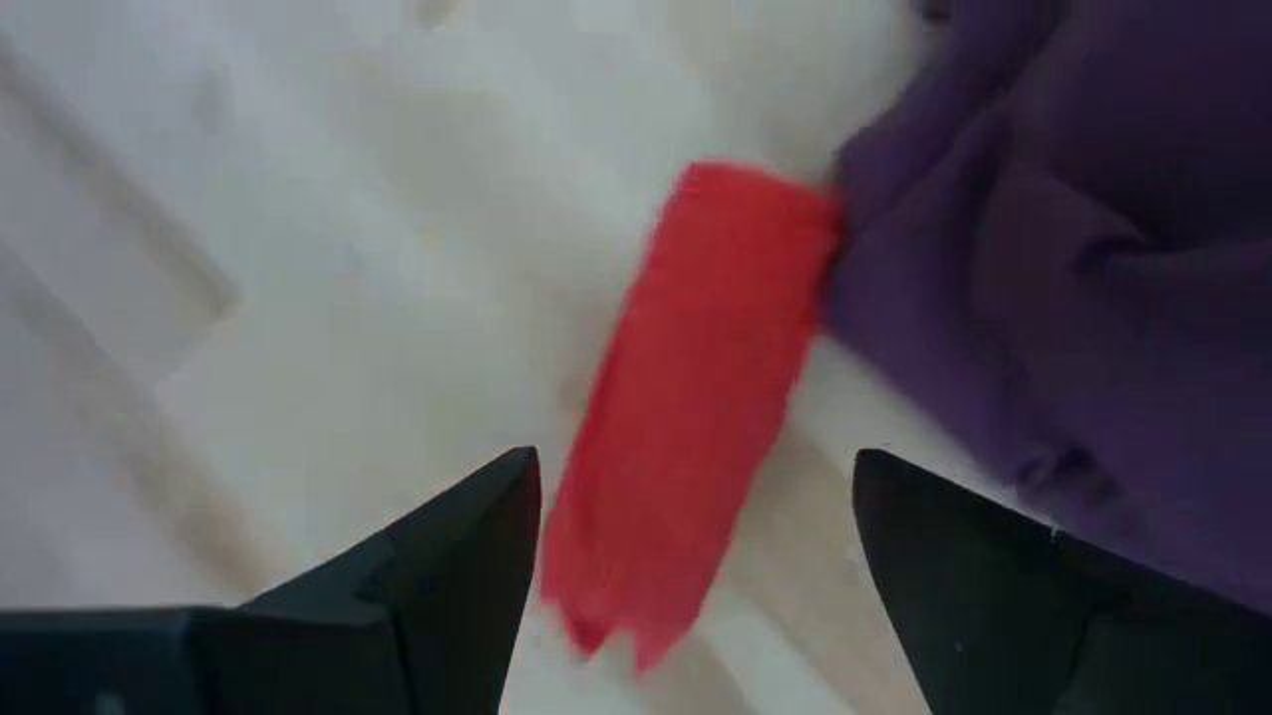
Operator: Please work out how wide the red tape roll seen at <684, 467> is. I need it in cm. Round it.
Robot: 5
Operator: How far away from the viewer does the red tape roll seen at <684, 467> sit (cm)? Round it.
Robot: 17
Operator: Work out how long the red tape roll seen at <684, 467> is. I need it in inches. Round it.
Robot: 5
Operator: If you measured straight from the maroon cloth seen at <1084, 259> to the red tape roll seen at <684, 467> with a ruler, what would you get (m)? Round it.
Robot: 0.10
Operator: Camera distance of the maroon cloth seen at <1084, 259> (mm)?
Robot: 109
